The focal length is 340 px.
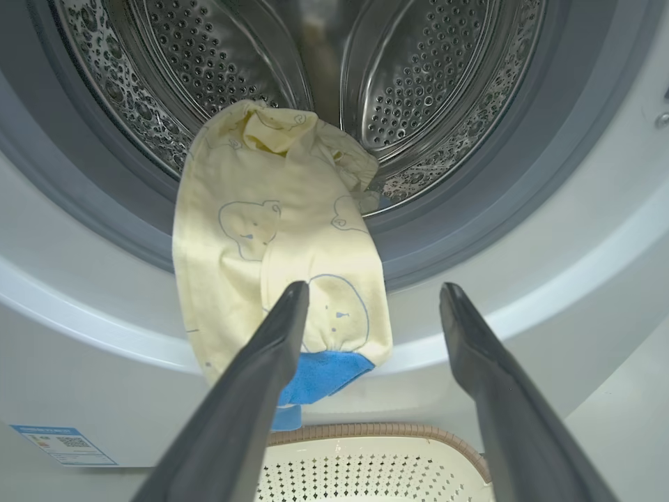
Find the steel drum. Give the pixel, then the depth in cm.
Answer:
(415,70), 48.7 cm

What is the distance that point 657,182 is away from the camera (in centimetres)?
18.5

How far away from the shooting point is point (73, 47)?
0.728ft

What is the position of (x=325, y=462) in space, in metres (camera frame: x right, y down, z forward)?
(-0.009, 0.229, 0.376)

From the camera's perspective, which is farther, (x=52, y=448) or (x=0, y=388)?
(x=52, y=448)

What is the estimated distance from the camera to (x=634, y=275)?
0.709 feet

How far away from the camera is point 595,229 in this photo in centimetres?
21.1

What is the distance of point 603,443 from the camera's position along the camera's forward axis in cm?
45.8

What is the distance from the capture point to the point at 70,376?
0.936ft

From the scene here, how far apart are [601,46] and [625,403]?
24.24 inches

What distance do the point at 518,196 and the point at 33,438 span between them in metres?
0.50

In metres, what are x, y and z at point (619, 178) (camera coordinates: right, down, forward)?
(0.174, -0.045, 0.188)

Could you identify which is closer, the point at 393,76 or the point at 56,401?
the point at 56,401

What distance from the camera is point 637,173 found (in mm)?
184

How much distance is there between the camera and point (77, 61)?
0.739 feet

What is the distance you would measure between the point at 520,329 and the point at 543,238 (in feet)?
0.26

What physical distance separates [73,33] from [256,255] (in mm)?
183
